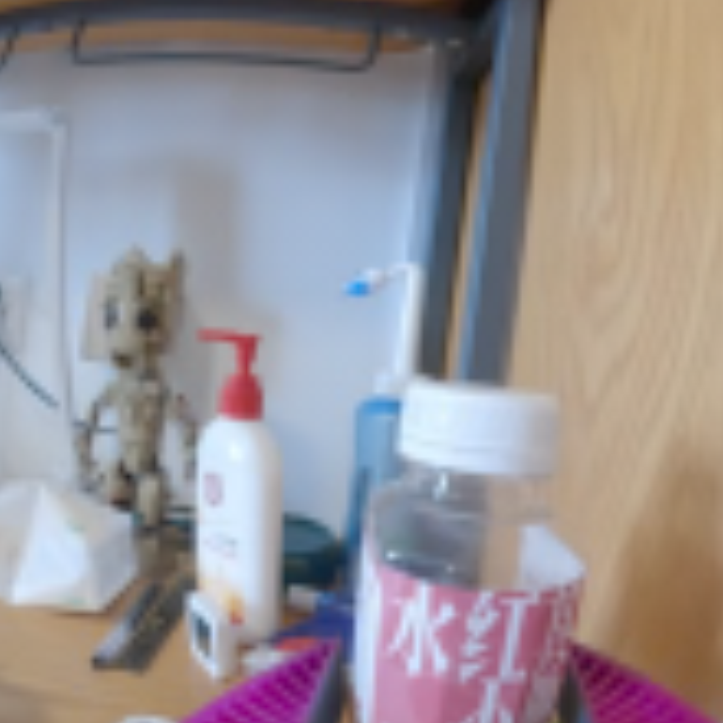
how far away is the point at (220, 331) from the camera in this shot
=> Depth: 34.5cm.
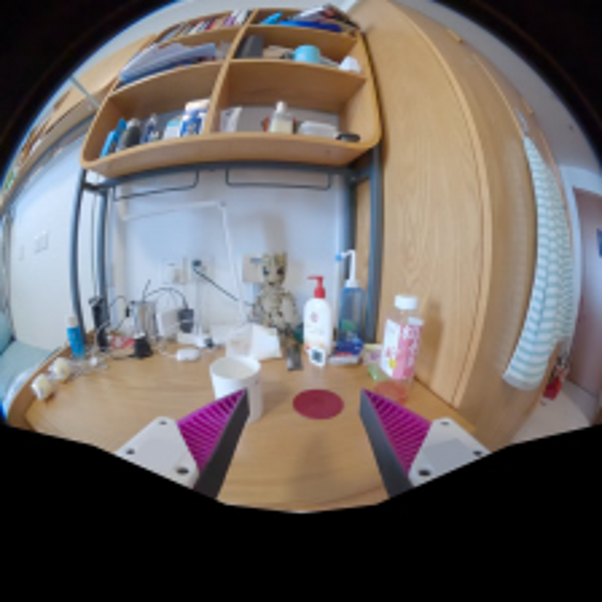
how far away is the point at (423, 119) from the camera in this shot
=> Depth: 32.8cm.
